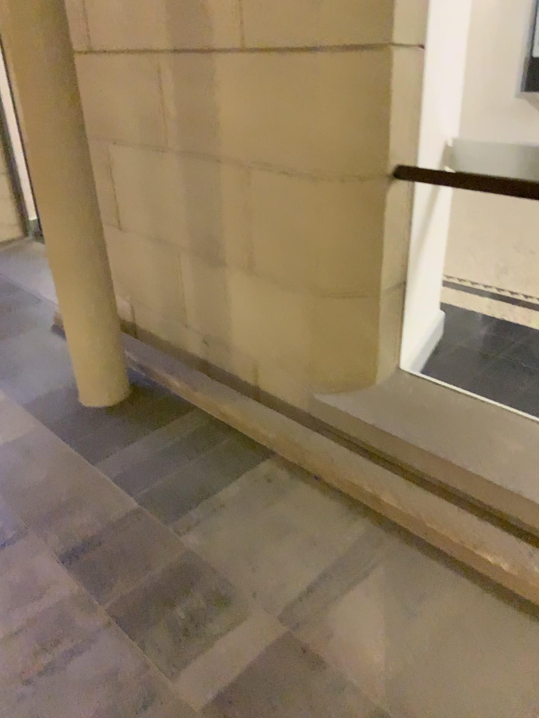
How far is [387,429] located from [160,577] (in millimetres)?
916

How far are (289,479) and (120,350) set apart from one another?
1.12 meters

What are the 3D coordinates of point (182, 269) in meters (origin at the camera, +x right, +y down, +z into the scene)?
(-0.39, -0.37, 2.72)

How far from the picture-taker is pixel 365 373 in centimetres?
231

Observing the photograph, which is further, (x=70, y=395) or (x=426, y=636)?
(x=70, y=395)

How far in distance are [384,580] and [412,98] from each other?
4.94ft

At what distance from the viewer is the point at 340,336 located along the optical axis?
2.24 m

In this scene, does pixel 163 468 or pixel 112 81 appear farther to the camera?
pixel 112 81

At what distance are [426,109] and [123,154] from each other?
142 centimetres

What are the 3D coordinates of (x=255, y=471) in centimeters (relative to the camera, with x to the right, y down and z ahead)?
(-5, 42, 210)

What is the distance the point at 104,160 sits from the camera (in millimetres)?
2943

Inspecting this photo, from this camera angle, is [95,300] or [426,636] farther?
[95,300]

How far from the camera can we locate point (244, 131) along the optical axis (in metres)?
2.14

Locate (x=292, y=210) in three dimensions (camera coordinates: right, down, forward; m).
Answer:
(0.08, -0.50, 2.11)

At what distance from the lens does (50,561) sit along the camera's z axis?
178cm

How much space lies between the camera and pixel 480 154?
2.39 meters

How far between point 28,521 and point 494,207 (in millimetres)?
3729

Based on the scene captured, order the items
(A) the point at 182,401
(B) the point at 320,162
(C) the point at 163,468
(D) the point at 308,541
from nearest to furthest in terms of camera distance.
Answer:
(D) the point at 308,541 → (B) the point at 320,162 → (C) the point at 163,468 → (A) the point at 182,401

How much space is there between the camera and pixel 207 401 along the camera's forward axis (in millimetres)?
2422

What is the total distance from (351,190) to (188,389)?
1.06 metres

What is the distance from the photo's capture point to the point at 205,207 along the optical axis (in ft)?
8.01

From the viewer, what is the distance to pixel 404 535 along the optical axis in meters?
1.81

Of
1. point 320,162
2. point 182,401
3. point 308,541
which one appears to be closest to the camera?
point 308,541
